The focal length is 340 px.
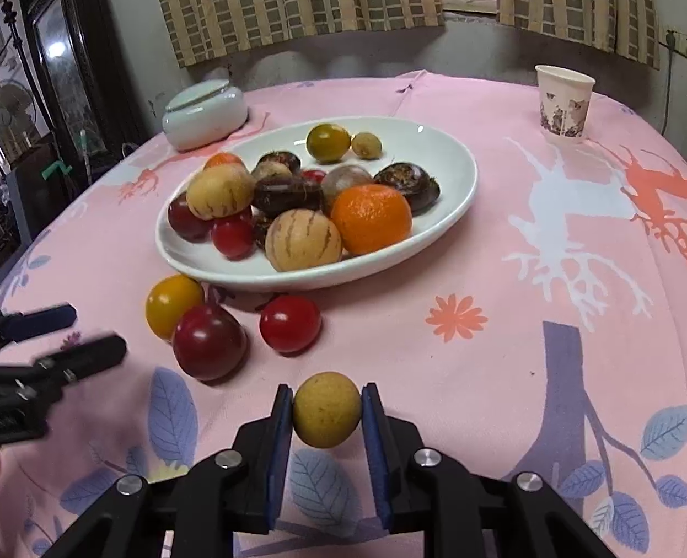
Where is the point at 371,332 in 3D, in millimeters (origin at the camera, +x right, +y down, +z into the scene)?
(15, 28, 179)

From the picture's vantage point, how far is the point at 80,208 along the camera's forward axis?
1.283 ft

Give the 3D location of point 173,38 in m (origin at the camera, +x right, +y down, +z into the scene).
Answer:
(-0.592, -0.894, 0.886)

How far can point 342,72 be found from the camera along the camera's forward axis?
37.58 inches

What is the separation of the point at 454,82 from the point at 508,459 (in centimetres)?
54.0

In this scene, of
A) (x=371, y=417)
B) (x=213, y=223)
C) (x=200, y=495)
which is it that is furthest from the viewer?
(x=213, y=223)

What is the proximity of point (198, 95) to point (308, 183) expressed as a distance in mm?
351

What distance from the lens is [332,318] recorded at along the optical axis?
189 mm

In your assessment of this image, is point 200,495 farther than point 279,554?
No

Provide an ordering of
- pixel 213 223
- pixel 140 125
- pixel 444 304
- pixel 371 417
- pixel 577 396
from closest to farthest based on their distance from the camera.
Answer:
pixel 371 417
pixel 577 396
pixel 444 304
pixel 213 223
pixel 140 125

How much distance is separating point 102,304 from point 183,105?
0.327 meters

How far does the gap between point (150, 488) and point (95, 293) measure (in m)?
0.265

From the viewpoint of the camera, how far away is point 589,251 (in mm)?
190

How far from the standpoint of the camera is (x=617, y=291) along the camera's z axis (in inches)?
6.40

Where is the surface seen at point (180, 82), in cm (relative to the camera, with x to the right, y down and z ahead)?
(-65.4, -83.0, 111.3)

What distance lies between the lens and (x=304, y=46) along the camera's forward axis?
91.6cm

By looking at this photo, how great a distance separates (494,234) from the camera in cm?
21.9

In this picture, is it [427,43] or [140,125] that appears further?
[140,125]

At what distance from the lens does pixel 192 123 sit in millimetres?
423

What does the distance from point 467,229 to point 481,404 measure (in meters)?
0.128

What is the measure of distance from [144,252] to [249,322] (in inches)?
6.35

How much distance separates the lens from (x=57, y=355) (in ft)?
0.362
